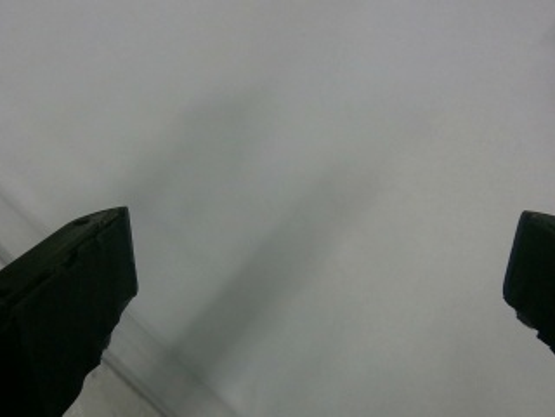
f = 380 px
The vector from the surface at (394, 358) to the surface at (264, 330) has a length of 7.4 cm.
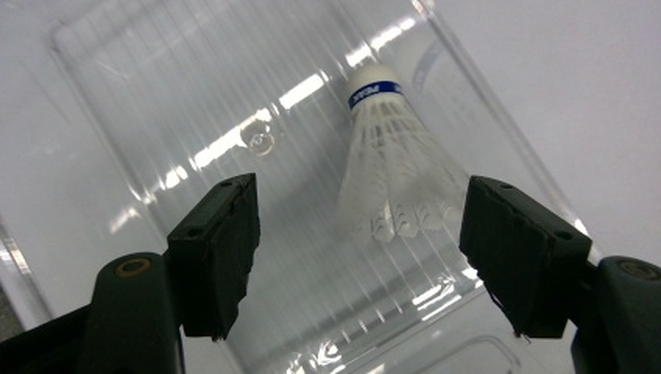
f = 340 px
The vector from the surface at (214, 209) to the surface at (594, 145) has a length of 18.1 cm.
